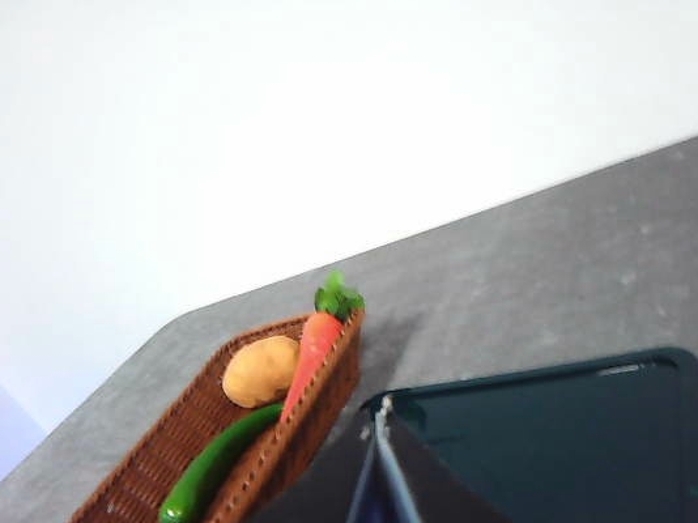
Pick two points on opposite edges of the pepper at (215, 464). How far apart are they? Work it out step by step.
Actual span ≈ 2.9 cm
Edge pixels: (200, 453), (226, 473)
Apparent span = sqrt((226 - 200)^2 + (473 - 453)^2) = 33 px
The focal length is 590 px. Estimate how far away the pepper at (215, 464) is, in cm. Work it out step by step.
Depth = focal length * actual span / apparent span = 590 * 2.9 / 33 = 51.8 cm
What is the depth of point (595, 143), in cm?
71.7
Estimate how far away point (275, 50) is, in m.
0.784
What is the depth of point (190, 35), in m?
0.812
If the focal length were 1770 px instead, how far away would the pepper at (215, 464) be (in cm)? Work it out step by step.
Depth = focal length * actual span / apparent span = 1770 * 2.9 / 33 = 155.5 cm
